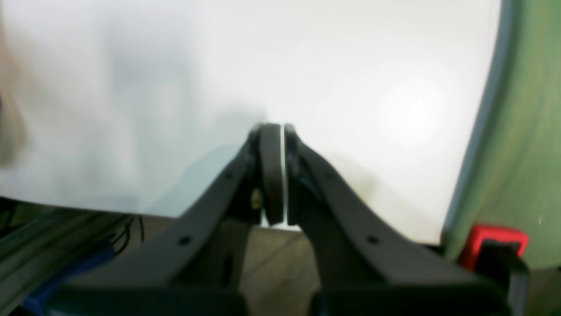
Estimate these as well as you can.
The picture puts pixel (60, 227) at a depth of 31.3 centimeters.
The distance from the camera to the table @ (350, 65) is 12.4 centimeters.
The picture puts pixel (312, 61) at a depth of 12.6 centimeters.
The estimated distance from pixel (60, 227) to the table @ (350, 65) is 40.2 centimeters.
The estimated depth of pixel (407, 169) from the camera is 13.6 centimeters.
